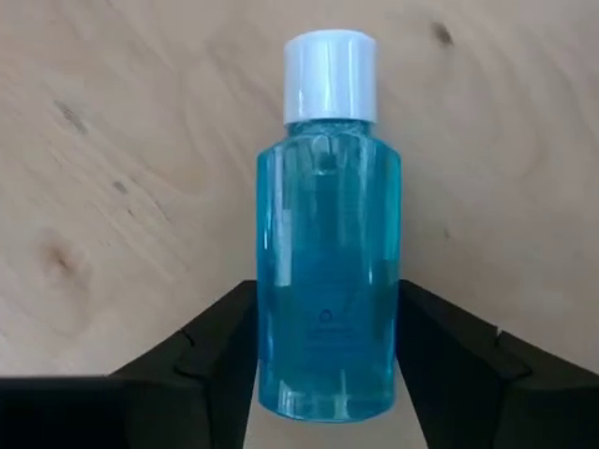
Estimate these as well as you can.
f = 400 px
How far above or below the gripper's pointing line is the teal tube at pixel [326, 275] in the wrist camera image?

Up by 1.4 cm

